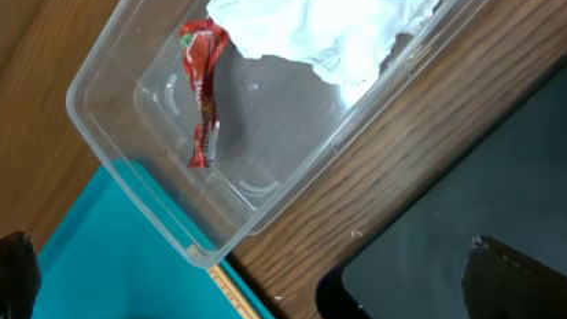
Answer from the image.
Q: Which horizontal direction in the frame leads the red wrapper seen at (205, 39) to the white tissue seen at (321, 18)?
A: right
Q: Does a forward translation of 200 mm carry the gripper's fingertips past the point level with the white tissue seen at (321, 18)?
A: no
